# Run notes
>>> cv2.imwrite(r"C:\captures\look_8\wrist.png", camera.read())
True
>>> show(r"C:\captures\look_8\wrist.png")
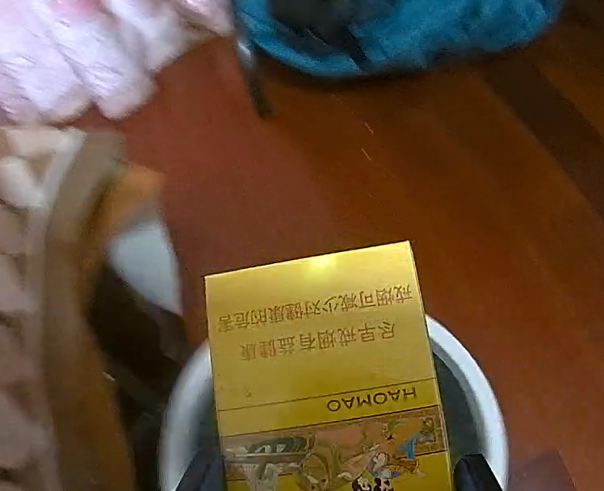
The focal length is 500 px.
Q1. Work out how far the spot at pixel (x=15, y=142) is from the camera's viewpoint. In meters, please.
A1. 0.403

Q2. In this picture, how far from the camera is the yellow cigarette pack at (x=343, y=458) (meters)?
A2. 0.109

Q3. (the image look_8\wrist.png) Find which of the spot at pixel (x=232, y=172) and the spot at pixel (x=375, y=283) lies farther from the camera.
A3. spot at pixel (x=232, y=172)

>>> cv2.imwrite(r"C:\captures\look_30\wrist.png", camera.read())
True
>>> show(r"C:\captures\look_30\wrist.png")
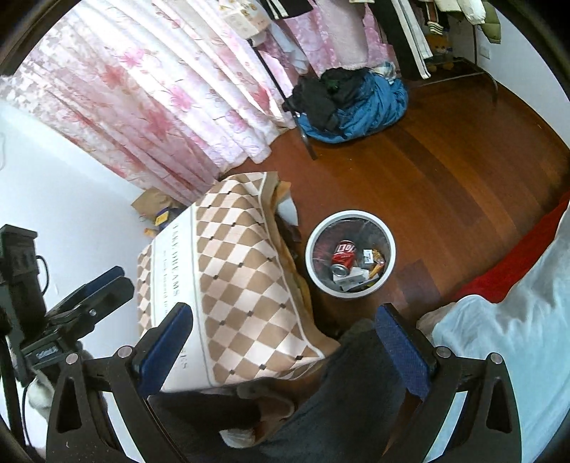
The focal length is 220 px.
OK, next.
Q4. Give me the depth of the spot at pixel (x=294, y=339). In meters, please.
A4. 0.412

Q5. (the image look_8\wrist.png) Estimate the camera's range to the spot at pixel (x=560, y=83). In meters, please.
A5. 0.811

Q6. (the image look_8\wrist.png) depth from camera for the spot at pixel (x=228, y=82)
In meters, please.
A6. 1.002

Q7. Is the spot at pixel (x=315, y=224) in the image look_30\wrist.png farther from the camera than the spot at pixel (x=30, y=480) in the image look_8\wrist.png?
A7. Yes

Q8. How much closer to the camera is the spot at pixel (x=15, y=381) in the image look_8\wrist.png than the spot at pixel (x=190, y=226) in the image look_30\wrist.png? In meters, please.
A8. 0.373

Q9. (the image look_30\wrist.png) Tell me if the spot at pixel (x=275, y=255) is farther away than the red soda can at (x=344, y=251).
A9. No

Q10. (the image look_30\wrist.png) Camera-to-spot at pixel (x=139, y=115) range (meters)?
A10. 0.758

